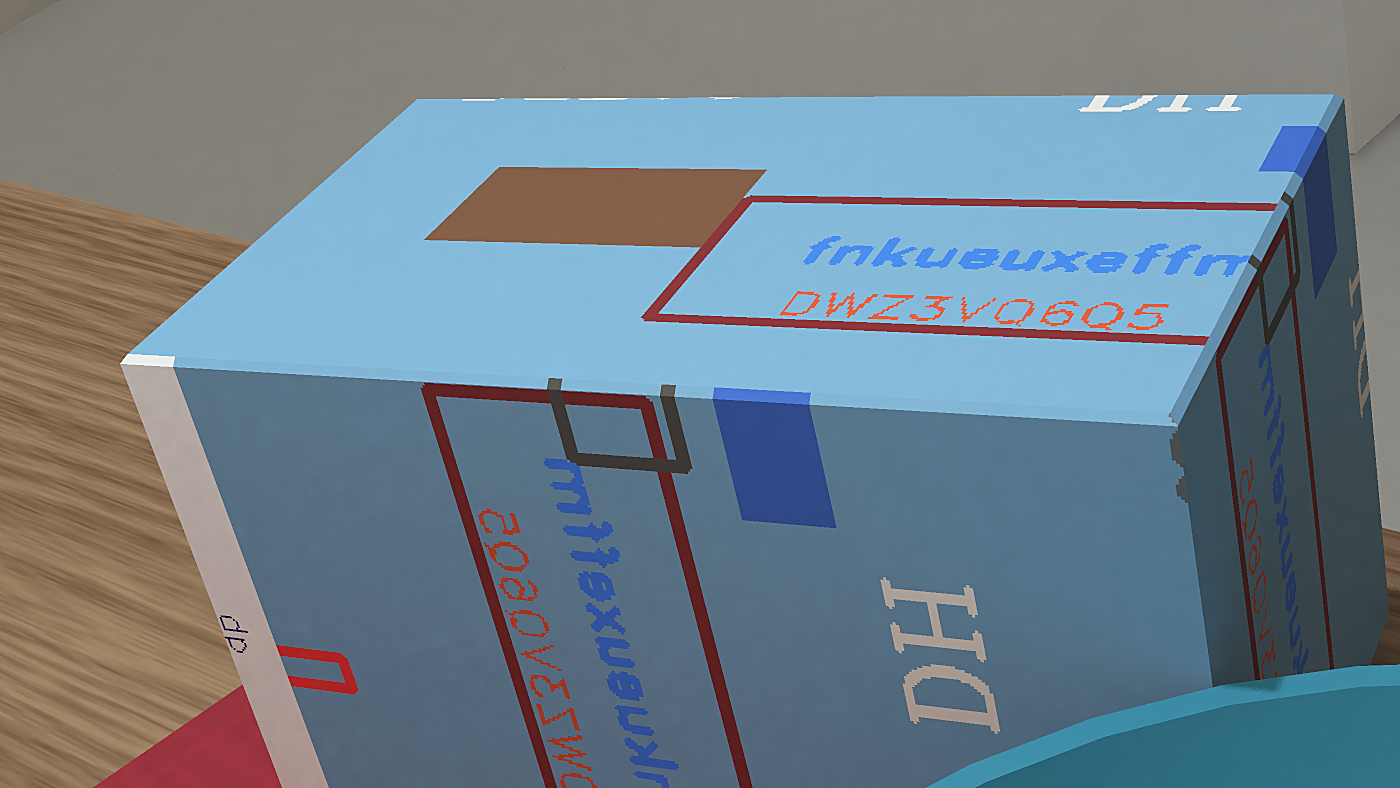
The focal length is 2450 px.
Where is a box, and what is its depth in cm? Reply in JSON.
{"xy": [777, 434], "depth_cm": 22.9}
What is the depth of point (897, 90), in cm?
255.4
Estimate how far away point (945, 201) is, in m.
0.254
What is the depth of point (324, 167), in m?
2.704
